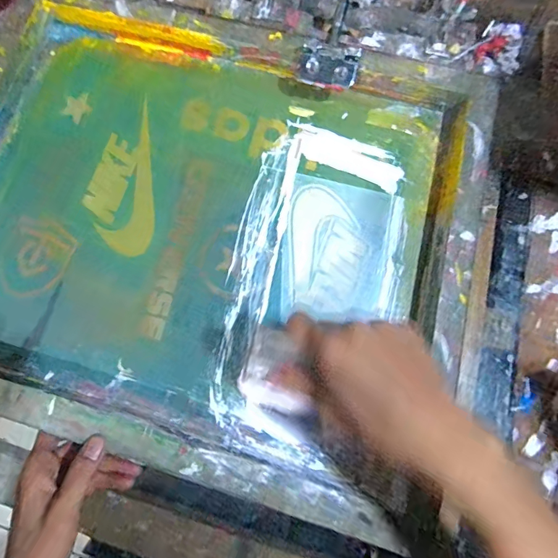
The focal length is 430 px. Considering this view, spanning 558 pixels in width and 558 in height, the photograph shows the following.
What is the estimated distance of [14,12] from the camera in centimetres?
45.1

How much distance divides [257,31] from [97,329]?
1.225 ft

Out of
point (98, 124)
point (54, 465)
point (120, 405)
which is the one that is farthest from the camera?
point (98, 124)

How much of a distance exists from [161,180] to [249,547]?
37.1 cm

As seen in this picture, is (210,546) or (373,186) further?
(373,186)

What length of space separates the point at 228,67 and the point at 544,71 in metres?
0.388

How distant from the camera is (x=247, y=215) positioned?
0.470m

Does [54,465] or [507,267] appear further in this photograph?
[507,267]

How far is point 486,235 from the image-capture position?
497 mm

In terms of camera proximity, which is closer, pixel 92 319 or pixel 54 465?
pixel 54 465

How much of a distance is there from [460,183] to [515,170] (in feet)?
0.365

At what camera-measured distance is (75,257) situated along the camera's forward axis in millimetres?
443

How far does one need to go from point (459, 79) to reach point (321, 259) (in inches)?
9.85

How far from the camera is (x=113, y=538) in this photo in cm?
41.6

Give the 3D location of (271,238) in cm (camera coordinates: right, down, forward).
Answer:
(-1.0, -4.7, 46.7)

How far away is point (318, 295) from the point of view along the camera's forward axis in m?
0.464

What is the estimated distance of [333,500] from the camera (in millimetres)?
394

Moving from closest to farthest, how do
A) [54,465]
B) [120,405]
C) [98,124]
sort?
1. [54,465]
2. [120,405]
3. [98,124]

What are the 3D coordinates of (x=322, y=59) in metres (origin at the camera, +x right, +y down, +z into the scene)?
(0.047, -0.237, 0.443)

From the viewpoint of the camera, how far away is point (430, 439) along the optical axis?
29.7 centimetres

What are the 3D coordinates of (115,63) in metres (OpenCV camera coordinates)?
(-0.202, -0.265, 0.482)

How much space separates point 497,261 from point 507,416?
0.499ft

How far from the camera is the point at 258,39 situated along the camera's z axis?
463 millimetres
